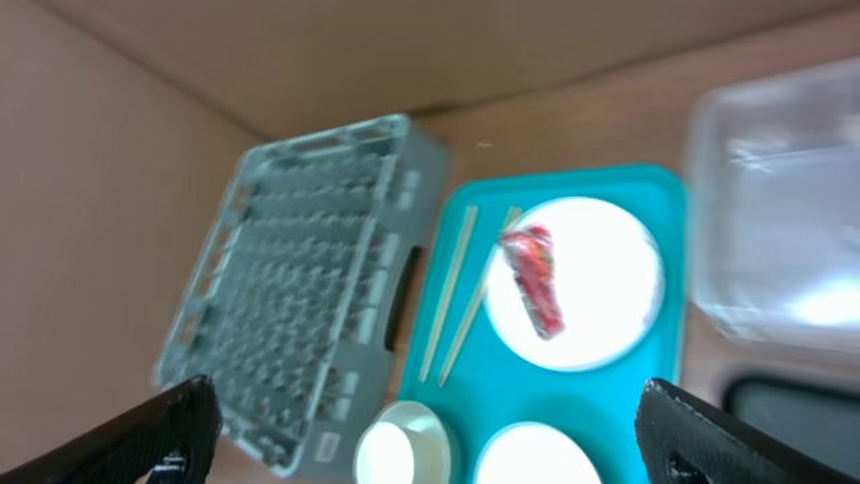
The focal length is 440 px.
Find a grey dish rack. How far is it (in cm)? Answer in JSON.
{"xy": [327, 219], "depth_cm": 75.2}
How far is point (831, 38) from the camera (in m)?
0.41
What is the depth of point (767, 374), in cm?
34.3
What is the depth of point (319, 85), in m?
0.74
